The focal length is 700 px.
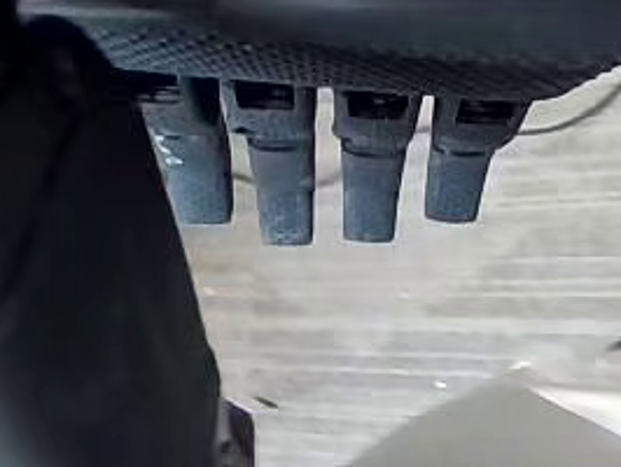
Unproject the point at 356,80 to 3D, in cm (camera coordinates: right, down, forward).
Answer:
(0.5, -1.7, 7.6)

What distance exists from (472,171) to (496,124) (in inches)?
0.79

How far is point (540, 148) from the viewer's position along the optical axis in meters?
0.68

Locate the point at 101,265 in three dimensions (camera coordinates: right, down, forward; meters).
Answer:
(-0.017, 0.002, 0.062)

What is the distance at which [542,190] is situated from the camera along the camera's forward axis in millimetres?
677

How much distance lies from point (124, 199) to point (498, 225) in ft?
2.21

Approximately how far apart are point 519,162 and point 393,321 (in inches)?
8.66

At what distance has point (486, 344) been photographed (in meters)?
0.71

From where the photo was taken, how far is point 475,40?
0.07m

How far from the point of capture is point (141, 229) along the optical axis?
0.224ft

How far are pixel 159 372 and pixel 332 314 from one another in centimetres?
75.6

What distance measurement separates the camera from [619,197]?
2.076 ft

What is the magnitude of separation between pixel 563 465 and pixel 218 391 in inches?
3.11

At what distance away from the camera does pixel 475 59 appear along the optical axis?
7.1cm

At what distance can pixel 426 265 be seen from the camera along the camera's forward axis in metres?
0.75

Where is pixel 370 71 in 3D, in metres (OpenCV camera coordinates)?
(0.006, -0.018, 0.074)

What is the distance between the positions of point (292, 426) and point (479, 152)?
0.75 metres

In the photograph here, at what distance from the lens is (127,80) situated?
6.9cm
